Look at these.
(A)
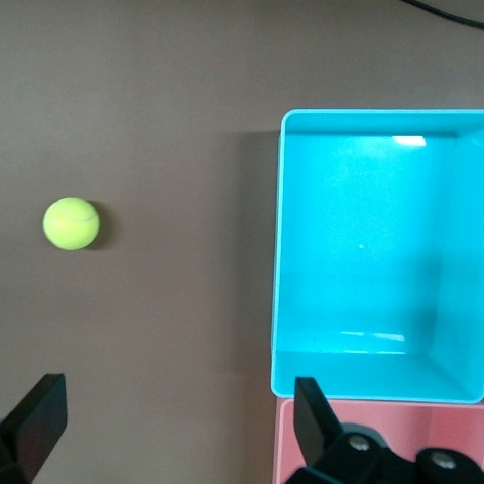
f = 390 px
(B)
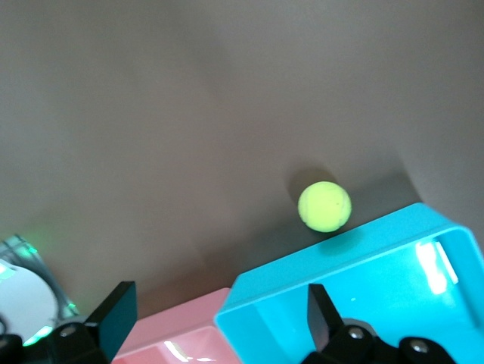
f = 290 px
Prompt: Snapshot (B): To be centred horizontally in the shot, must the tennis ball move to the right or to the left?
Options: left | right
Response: left

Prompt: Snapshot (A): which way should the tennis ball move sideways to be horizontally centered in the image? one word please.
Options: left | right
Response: right

